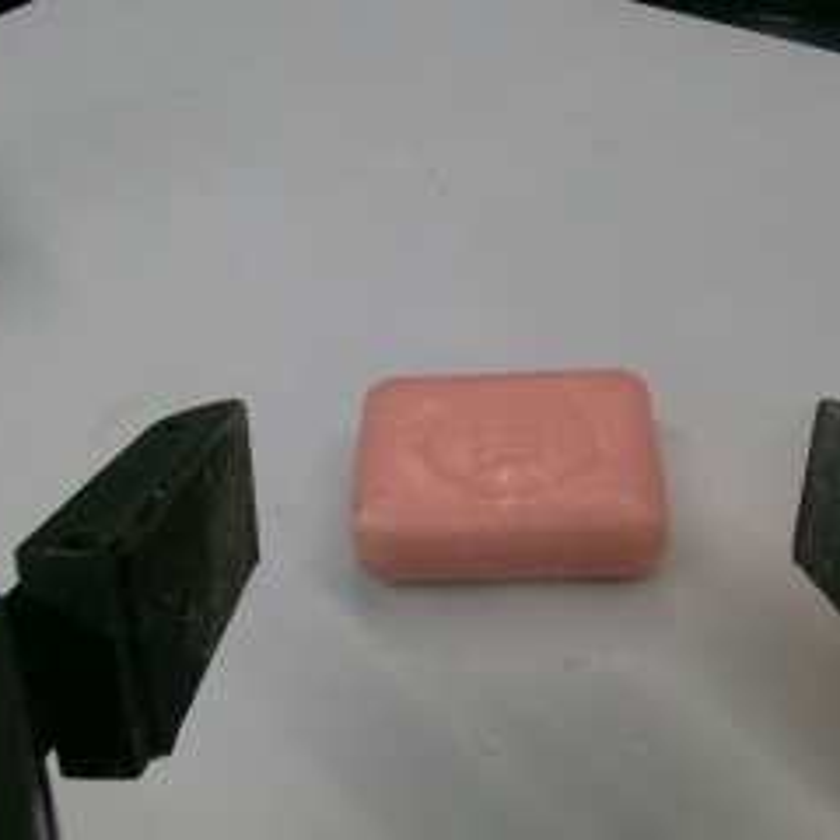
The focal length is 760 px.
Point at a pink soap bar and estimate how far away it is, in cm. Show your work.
Pixel: (509, 484)
Edges: (354, 480), (658, 472)
Size in the image = √((658 - 354)² + (480 - 472)²) = 304 px
True size ≈ 7.4 cm
Depth = focal length × true size / size in the image = 760 × 7.4 / 304 = 18.5 cm
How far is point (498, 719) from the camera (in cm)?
17.7
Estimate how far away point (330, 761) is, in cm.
17.4
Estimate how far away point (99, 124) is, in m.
0.36
